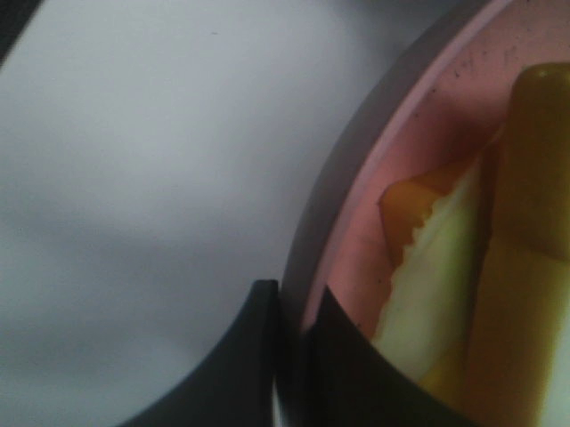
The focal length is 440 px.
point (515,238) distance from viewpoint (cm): 10.5
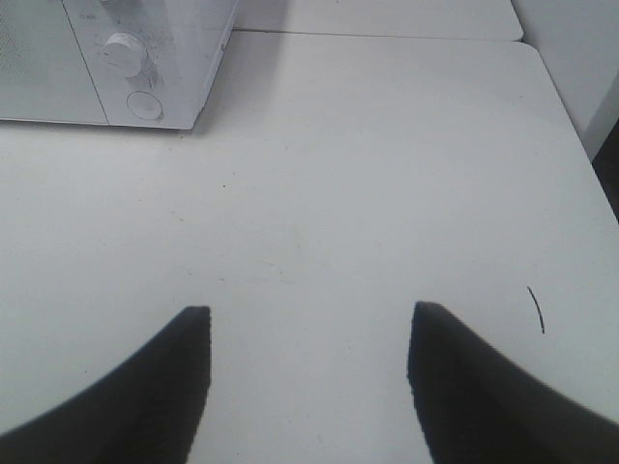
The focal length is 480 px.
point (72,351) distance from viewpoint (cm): 37.3
